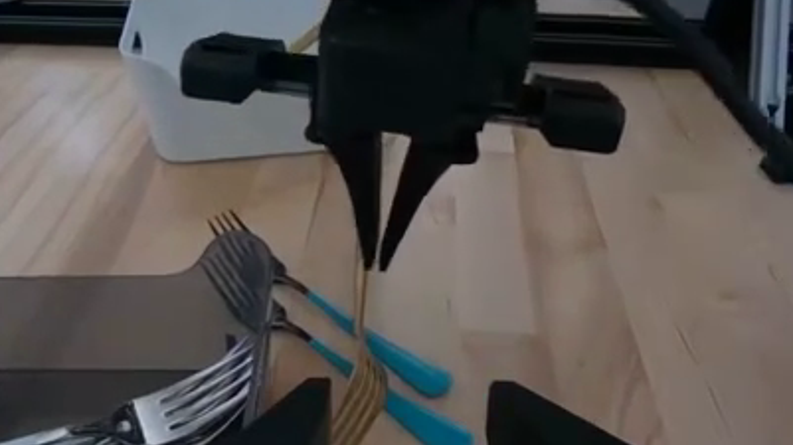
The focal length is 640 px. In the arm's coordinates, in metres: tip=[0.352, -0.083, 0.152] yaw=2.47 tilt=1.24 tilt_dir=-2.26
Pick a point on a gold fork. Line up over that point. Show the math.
Gold fork: pixel (356, 388)
Spot straight below the gripper: below the picture
Gap right in the picture ~ -0.007 m
Gap up in the picture ~ 0.142 m
Picture right, in the arm's axes = (cos(yaw), sin(yaw)) = (cos(2.47), sin(2.47)) = (-0.783, 0.622)
Picture up, in the arm's axes = (-sin(yaw), cos(yaw)) = (-0.622, -0.783)
Move = gap right * picture right + gap up * picture up = -0.007 * (-0.783, 0.622) + 0.142 * (-0.622, -0.783) = (-0.083, -0.116) m
Target = tip + move = (0.352, -0.083) + (-0.083, -0.116) = (0.269, -0.199) m
Length of the move = sqrt((-0.083)**2 + (-0.116)**2) = 0.143 m
Lined up already (within 0.02 m)? 0.143 >= 0.02, so no
